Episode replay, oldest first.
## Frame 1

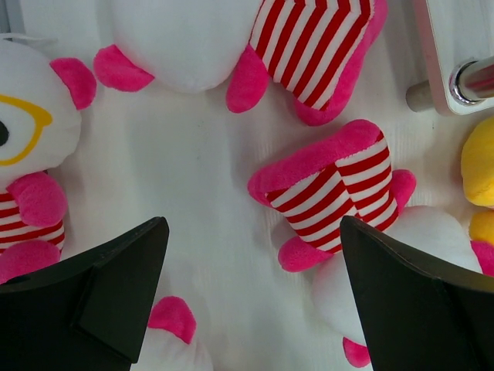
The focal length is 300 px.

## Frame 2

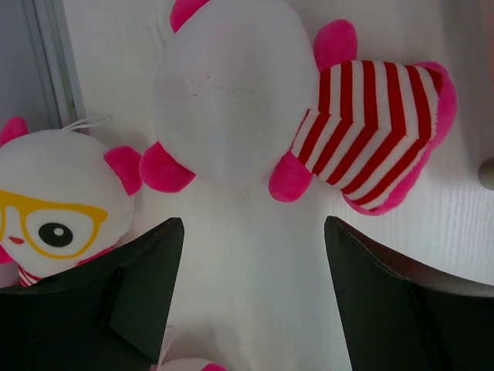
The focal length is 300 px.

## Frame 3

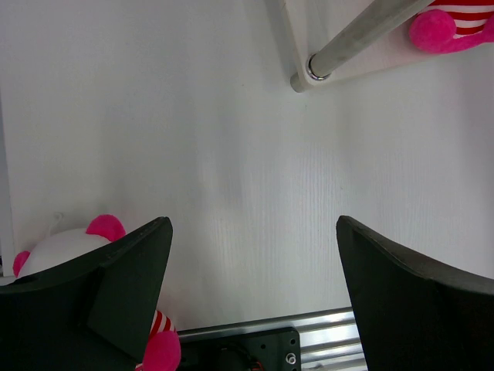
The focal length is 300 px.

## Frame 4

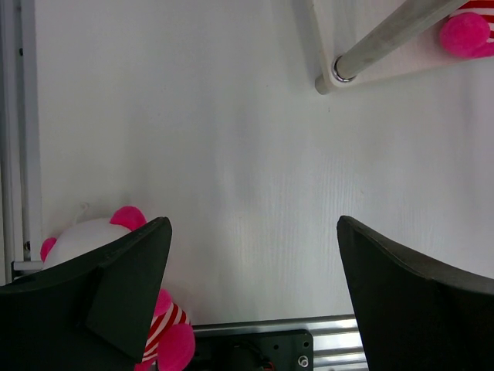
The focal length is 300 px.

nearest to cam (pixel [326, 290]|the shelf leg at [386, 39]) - The shelf leg at [386, 39].
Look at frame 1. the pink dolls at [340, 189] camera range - 196 mm.
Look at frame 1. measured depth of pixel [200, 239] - 279 mm.
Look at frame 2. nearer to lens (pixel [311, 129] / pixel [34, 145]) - Pixel [311, 129].
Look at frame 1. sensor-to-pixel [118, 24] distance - 195 mm.
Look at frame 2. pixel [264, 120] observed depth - 172 mm.
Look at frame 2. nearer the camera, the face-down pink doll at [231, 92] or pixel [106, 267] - Pixel [106, 267].
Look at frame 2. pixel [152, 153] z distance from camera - 212 mm.
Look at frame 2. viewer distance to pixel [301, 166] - 193 mm.
